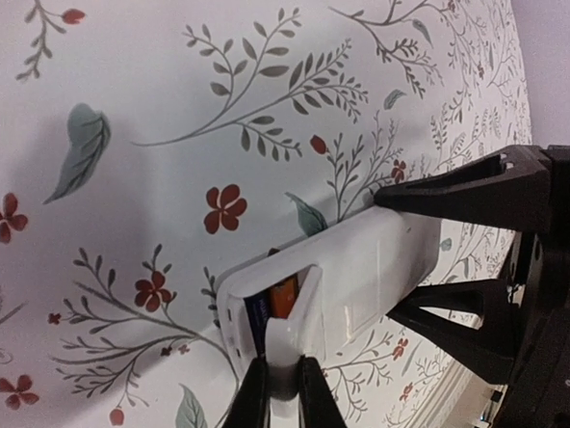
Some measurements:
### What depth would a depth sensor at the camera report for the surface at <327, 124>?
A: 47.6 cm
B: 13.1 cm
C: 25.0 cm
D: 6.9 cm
B

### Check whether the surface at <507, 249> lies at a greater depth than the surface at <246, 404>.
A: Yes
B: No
A

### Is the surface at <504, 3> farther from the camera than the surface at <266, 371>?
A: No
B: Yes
B

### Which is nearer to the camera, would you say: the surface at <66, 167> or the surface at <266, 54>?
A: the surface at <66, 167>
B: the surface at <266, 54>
A

